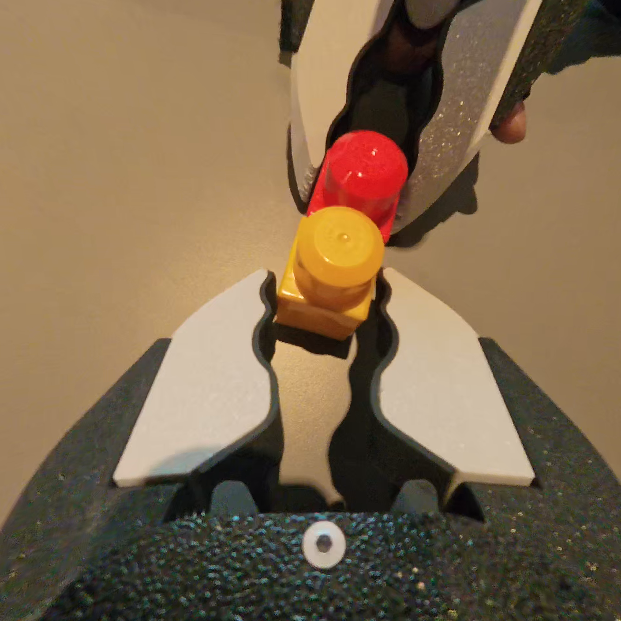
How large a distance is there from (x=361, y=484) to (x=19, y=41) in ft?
0.856

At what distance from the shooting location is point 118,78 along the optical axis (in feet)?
0.593

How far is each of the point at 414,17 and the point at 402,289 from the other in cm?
12.4

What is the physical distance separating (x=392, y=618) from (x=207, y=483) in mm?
36

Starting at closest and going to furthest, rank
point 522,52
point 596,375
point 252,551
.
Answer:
point 252,551, point 522,52, point 596,375

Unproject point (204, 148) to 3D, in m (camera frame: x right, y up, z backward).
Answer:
(-0.051, 0.079, -0.175)

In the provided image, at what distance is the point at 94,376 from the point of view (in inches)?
5.55

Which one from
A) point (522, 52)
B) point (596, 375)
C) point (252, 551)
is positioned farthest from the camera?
point (596, 375)

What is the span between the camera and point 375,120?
0.191 meters

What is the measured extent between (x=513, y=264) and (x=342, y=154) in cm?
11.3

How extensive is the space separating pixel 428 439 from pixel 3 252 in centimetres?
17.5

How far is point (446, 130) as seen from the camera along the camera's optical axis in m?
0.132

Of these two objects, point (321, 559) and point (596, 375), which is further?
point (596, 375)

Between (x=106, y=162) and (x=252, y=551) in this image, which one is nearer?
(x=252, y=551)

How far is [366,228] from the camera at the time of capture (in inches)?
4.19

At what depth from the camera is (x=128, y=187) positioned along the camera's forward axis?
16.5 centimetres

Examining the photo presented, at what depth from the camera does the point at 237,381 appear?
0.081 m

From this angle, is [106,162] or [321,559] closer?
[321,559]

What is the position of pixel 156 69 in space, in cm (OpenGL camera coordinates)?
(-7.8, 12.4, -18.5)

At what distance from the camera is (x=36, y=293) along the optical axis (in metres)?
0.148

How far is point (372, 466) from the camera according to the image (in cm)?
14.2

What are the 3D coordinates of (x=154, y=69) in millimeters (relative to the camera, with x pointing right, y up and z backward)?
(-79, 123, -185)

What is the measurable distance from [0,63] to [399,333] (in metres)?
0.227
